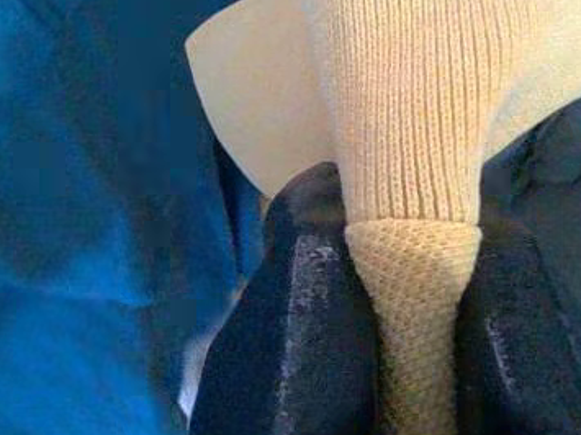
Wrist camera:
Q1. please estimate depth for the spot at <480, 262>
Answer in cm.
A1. 6.8 cm

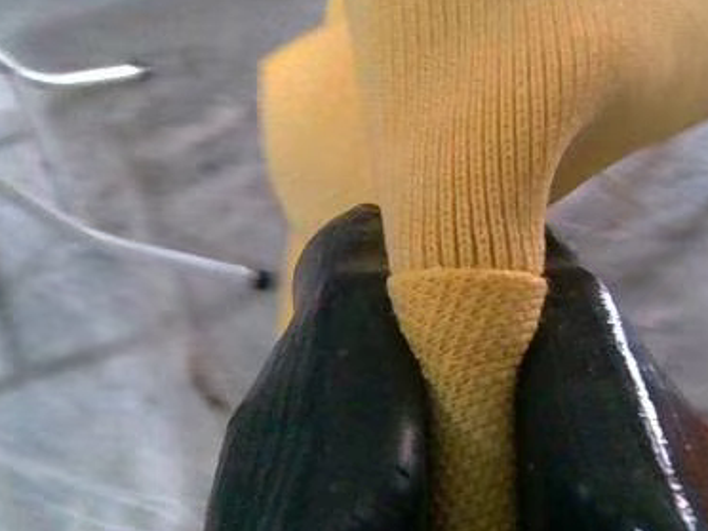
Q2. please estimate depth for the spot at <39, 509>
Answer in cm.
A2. 82.6 cm

